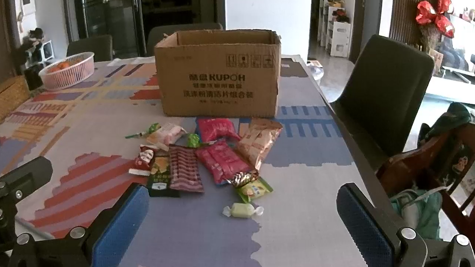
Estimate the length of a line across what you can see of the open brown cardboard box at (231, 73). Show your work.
True span ~ 23.1 cm
Endpoints: (156, 73), (280, 73)
Span in pixels = 280 - 156 = 124 px
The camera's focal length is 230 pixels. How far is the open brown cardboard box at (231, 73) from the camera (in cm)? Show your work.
Depth = focal length * true span / span in pixels = 230 * 23.1 / 124 = 42.8 cm
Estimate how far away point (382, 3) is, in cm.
211.9
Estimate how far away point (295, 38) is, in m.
1.540
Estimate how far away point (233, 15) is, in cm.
148.8
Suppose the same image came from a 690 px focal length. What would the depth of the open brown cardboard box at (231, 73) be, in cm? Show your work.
Depth = focal length * true span / span in pixels = 690 * 23.1 / 124 = 128.5 cm
